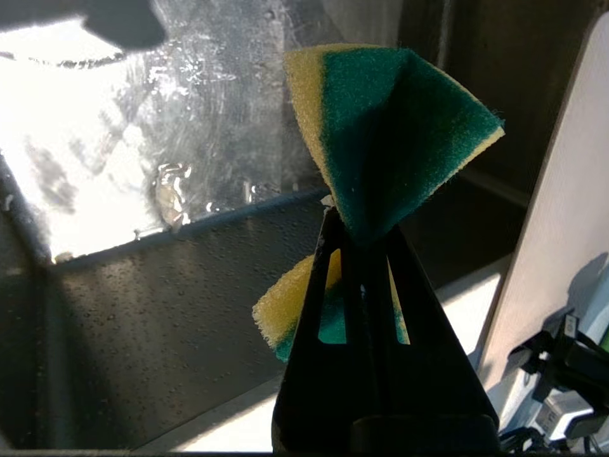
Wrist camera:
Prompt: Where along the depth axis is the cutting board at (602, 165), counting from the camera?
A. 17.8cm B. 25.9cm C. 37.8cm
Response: C

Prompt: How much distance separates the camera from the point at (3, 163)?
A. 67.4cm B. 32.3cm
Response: B

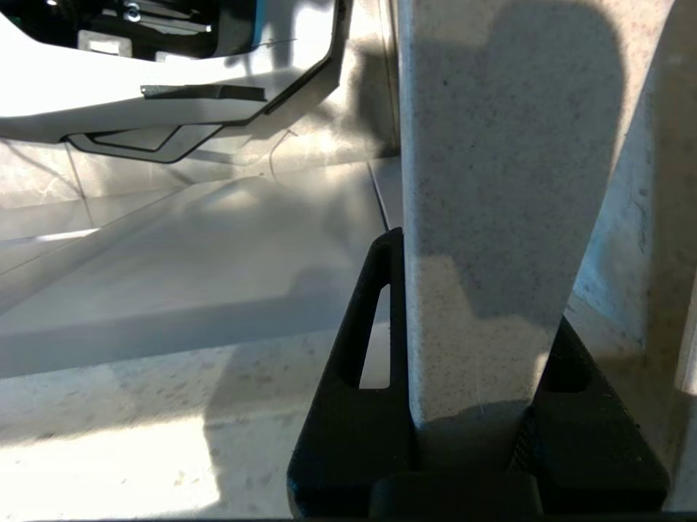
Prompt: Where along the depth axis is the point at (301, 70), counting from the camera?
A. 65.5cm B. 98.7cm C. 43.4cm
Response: A

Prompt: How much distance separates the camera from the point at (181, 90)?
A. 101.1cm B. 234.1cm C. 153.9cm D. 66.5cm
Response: D

